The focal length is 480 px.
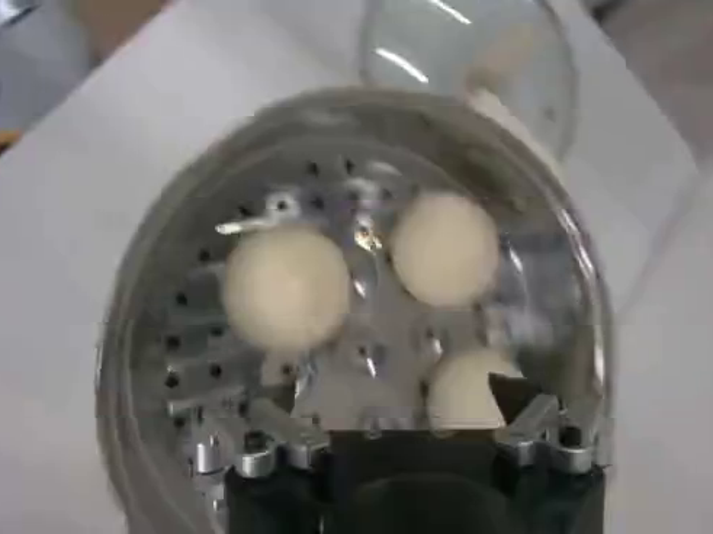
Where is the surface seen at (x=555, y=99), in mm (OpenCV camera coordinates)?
(249, -210, 583)

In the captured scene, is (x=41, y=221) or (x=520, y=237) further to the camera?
(x=41, y=221)

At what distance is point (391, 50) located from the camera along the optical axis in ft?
1.669

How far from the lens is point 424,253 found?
0.973 ft

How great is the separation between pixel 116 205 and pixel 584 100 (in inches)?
21.99

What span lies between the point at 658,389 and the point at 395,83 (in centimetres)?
42.9

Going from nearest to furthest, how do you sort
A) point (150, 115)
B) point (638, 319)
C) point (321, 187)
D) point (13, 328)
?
1. point (321, 187)
2. point (13, 328)
3. point (150, 115)
4. point (638, 319)

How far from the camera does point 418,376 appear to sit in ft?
1.065

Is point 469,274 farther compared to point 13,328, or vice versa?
point 13,328

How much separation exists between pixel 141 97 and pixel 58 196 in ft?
0.359

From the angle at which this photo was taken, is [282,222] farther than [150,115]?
No

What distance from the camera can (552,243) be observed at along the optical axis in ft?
1.011

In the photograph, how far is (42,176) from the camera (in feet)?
1.279

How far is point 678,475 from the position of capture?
1.346 feet

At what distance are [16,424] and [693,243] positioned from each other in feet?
2.422

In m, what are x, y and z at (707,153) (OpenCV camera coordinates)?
(0.518, -0.168, 0.673)

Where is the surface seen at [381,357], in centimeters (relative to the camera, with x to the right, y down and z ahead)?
(1.7, 6.1, 31.7)

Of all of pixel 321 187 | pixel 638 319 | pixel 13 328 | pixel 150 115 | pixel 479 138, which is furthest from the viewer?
pixel 638 319

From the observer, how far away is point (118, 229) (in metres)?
0.405

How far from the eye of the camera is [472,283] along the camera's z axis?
0.989 feet

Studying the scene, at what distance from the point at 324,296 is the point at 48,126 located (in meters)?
0.300

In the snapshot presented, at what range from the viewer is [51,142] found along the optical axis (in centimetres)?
39.4

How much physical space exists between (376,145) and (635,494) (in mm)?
403
